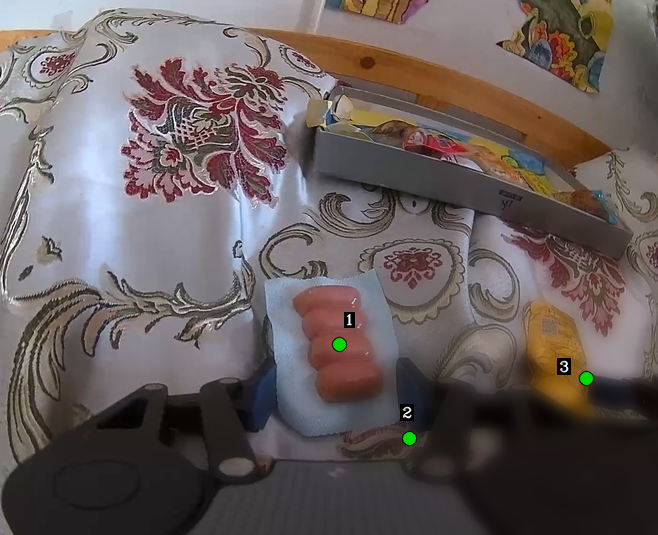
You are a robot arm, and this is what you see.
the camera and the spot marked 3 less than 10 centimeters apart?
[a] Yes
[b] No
[b] No
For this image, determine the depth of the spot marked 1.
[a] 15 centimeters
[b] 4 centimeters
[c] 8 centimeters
[a] 15 centimeters
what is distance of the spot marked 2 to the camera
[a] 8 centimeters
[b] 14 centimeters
[b] 14 centimeters
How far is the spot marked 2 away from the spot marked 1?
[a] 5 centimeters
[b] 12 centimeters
[a] 5 centimeters
